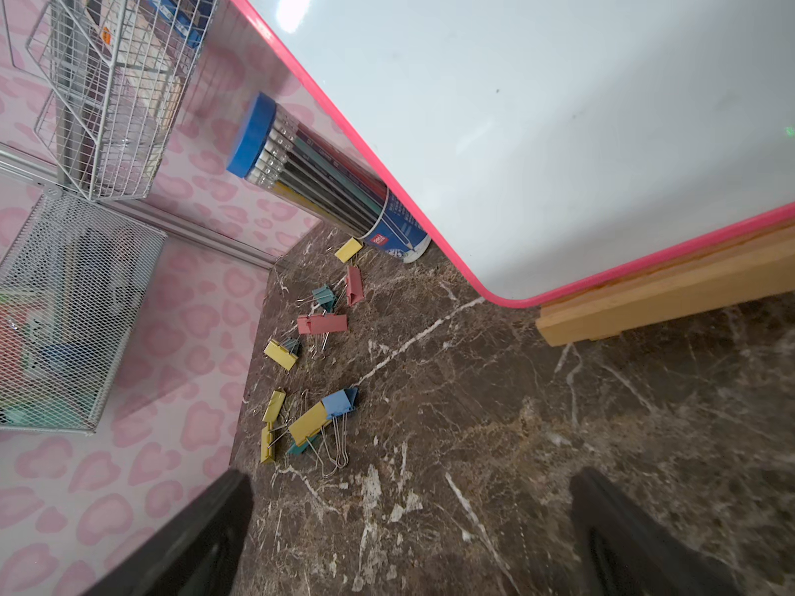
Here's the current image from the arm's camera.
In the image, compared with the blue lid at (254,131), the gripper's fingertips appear lower.
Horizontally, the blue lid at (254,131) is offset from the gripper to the left.
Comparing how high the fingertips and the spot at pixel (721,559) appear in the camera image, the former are higher.
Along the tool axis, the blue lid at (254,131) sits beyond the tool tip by 22.3 cm.
